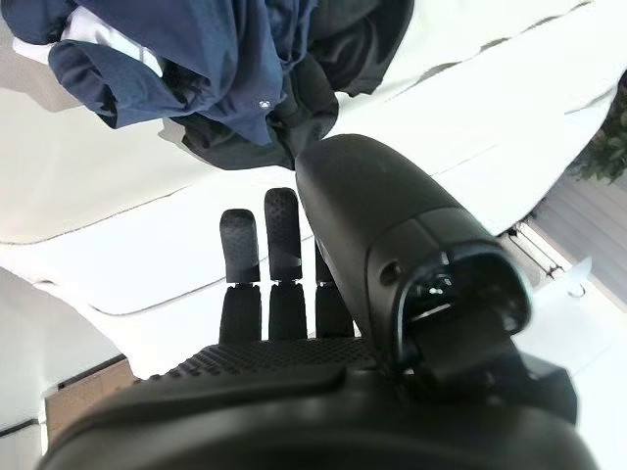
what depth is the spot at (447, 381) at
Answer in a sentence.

That's 48 millimetres.

